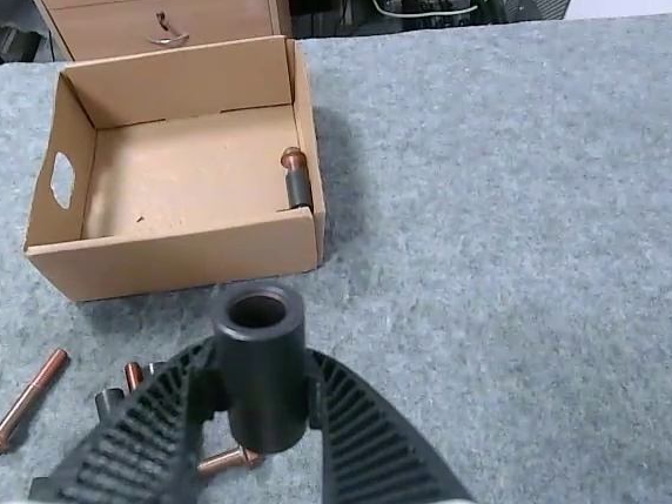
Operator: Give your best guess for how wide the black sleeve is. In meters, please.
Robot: 0.020
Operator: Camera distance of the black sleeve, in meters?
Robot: 0.114
